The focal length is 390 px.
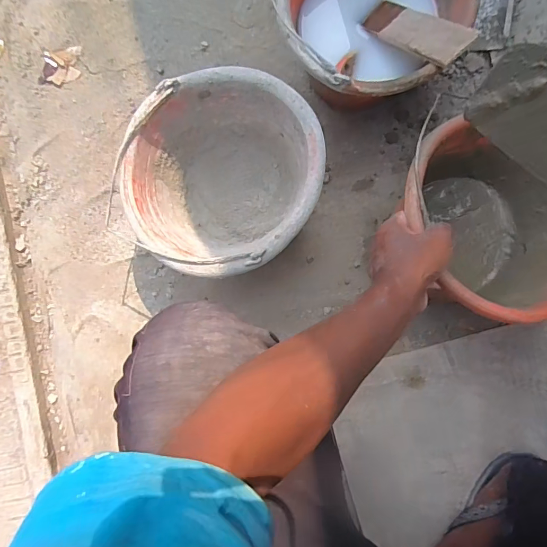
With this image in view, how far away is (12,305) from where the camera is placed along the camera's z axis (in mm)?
665

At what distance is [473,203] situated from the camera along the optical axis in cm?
55.9

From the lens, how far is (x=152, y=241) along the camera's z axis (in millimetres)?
496

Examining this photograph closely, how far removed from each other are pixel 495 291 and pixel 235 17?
599mm

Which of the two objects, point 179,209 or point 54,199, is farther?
point 54,199

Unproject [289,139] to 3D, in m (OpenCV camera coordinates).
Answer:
(0.022, -0.182, 0.533)

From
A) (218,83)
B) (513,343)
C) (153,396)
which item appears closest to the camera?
(153,396)

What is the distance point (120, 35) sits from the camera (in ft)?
2.225

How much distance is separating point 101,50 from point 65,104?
4.47 inches

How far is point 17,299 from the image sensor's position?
2.197 feet

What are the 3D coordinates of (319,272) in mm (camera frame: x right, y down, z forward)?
(73, -1, 621)

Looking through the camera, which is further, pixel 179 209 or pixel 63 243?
pixel 63 243

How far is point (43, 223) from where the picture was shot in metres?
0.671

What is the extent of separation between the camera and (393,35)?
51.7cm

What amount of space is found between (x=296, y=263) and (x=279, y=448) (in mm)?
406

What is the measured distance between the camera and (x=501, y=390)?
57.8 centimetres

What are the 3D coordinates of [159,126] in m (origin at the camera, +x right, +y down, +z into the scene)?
(-0.152, -0.195, 0.523)

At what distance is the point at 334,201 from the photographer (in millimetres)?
633

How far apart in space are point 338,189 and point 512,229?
254mm

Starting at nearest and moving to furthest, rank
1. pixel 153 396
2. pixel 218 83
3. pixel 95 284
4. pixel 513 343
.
1. pixel 153 396
2. pixel 218 83
3. pixel 513 343
4. pixel 95 284

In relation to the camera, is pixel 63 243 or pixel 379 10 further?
pixel 63 243

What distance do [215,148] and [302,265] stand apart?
0.733ft

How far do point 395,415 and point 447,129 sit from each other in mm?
405
